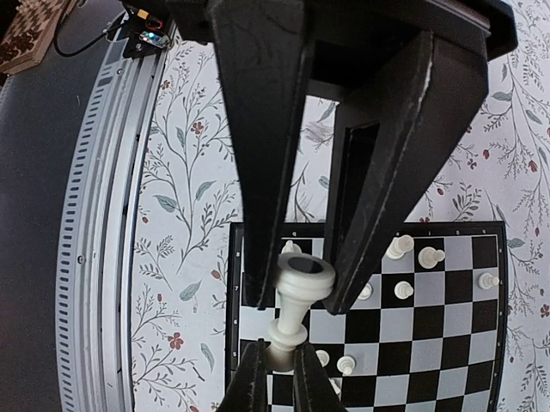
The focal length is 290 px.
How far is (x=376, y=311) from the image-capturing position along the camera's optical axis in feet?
0.778

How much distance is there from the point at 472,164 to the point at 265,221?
302 millimetres

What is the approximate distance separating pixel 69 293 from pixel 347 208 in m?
0.367

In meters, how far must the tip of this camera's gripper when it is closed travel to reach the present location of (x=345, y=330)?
0.166

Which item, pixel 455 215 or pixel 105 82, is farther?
pixel 105 82

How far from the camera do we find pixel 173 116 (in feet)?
1.092

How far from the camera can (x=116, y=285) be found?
0.292 metres

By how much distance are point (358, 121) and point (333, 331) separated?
0.675 ft

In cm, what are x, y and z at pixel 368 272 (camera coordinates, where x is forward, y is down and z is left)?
(7.5, 1.8, -2.5)

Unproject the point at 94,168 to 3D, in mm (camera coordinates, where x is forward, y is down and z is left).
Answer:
(332, -46, 239)

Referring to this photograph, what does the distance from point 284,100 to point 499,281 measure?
0.293 metres

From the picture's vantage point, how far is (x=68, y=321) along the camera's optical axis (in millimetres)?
287

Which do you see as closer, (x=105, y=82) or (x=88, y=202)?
(x=88, y=202)

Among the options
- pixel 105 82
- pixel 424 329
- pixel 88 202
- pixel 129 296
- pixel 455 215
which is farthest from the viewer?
pixel 105 82

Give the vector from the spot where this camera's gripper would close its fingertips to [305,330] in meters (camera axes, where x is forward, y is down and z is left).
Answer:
(-0.006, -0.012, -0.008)

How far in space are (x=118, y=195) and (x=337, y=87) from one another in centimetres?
30.7

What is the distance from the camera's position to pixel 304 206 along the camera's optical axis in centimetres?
28.5

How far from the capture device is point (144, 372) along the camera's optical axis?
0.265 meters

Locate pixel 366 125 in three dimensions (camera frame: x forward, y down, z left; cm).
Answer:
(8.4, -2.4, -2.7)

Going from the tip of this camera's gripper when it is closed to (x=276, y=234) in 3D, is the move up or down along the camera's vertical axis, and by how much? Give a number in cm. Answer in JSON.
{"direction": "up", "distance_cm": 4.5}

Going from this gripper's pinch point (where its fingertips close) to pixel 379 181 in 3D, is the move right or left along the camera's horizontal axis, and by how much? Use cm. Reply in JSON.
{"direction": "right", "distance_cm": 2.3}

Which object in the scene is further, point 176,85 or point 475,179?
point 176,85

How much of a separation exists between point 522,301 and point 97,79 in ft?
2.113

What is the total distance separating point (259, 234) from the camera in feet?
0.221

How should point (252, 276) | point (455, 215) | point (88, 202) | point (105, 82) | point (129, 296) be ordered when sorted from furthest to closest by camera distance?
point (105, 82) > point (88, 202) > point (129, 296) > point (455, 215) > point (252, 276)

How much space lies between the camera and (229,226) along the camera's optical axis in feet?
0.954

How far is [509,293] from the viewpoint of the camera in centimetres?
23.2
